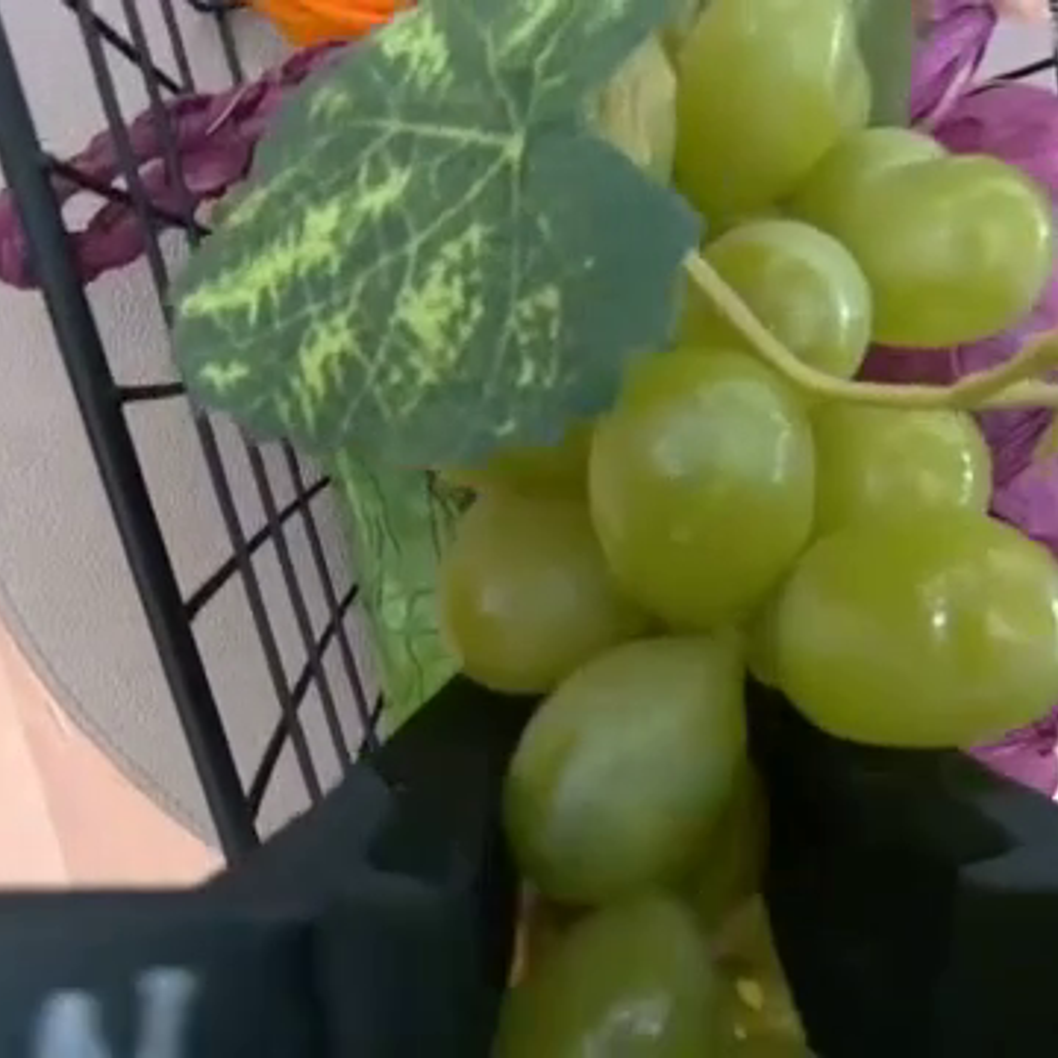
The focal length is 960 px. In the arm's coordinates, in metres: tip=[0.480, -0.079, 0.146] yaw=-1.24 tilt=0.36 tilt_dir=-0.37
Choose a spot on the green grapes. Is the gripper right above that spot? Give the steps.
Green grapes: at (774, 530)
Going straight down, the gripper lands at: (444, 550)
Offset right in the picture: about 0.002 m
Offset up in the picture: about 0.021 m
Picture right, in the arm's axes = (cos(yaw), sin(yaw)) = (cos(-1.24), sin(-1.24)) = (0.325, -0.946)
Picture up, in the arm's axes = (-sin(yaw), cos(yaw)) = (0.946, 0.325)
Move = offset right * picture right + offset up * picture up = 0.002 * (0.325, -0.946) + 0.021 * (0.946, 0.325) = (0.021, 0.005) m
Target = tip + move = (0.480, -0.079) + (0.021, 0.005) = (0.501, -0.074) m
Length of the move = sqrt(0.021^2 + 0.005^2) = 0.022 m
Lined up (within 0.02 m)? 0.022 >= 0.02, so no
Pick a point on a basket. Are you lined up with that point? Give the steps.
Basket: at (154, 559)
Going straight down, the gripper lands at: (444, 550)
Offset right in the picture: about -0.055 m
Offset up in the picture: about 0.013 m
Picture right, in the arm's axes = (cos(yaw), sin(yaw)) = (cos(-1.24), sin(-1.24)) = (0.325, -0.946)
Picture up, in the arm's axes = (-sin(yaw), cos(yaw)) = (0.946, 0.325)
Move = offset right * picture right + offset up * picture up = -0.055 * (0.325, -0.946) + 0.013 * (0.946, 0.325) = (-0.006, 0.056) m
Target = tip + move = (0.480, -0.079) + (-0.006, 0.056) = (0.474, -0.023) m
Length of the move = sqrt((-0.006)^2 + 0.056^2) = 0.056 m
Lined up (within 0.02 m)? 0.056 >= 0.02, so no
